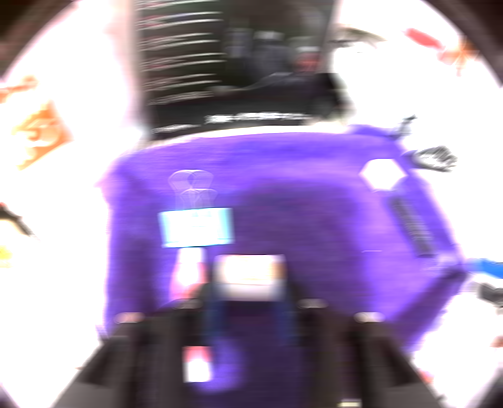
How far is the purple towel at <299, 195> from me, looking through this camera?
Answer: Roughly 17.0 centimeters.
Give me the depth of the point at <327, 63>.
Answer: Roughly 22.4 centimeters.
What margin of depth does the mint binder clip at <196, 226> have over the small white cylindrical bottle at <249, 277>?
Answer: Roughly 2.8 centimeters.
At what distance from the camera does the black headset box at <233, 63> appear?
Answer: Roughly 15.0 centimeters.
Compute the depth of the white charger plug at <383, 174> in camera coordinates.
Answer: Roughly 17.3 centimeters.
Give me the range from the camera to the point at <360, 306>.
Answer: Roughly 12.0 centimeters.
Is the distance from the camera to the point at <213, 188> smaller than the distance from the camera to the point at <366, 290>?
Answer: No.
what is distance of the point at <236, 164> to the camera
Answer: Roughly 16.6 centimeters.
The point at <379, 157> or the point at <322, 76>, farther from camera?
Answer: The point at <322, 76>.
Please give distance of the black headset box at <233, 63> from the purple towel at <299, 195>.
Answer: Roughly 15.2 centimeters.
